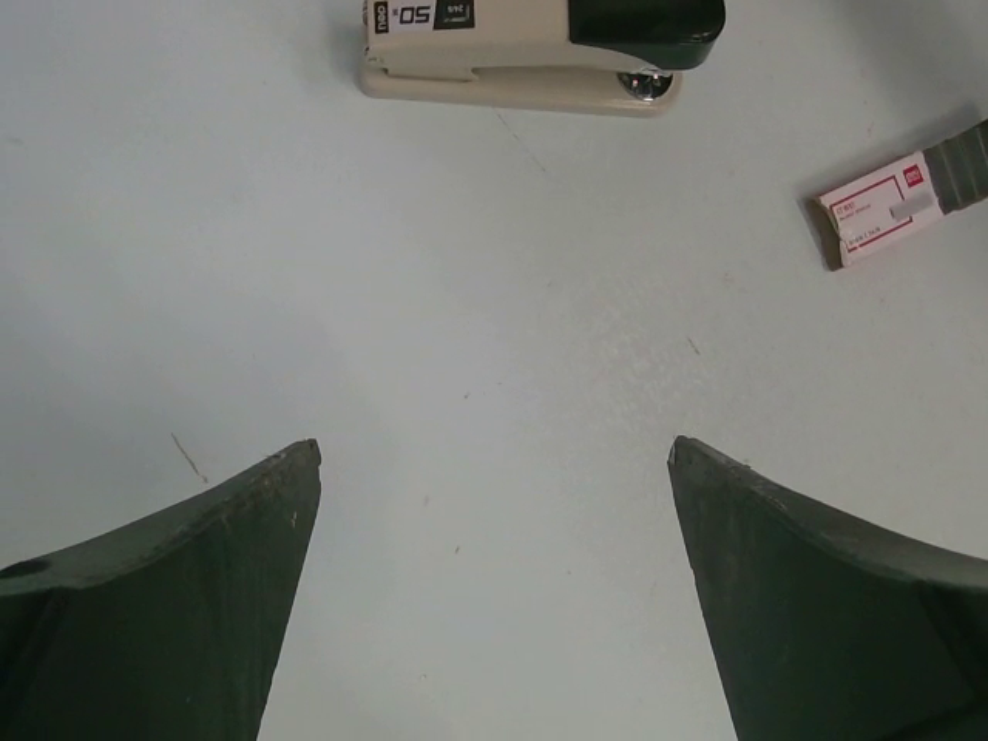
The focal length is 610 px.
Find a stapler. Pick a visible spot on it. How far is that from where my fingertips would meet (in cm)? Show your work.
Where the fingertips would meet: pixel (491, 447), depth ≈ 14.9 cm
Stapler: pixel (612, 57), depth ≈ 24.8 cm
Ahead = object depth − fingertip depth = 24.8 − 14.9 = 9.9 cm
Right of the fingertips ≈ 4.8 cm
Down from the fingertips ≈ -14.9 cm
Straight-line distance = √(ahead² + right² + down²) = √(9.9² + 4.8² + (-14.9)²) = 18.5 cm
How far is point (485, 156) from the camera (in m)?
0.279
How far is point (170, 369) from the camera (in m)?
0.254
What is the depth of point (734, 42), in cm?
30.4
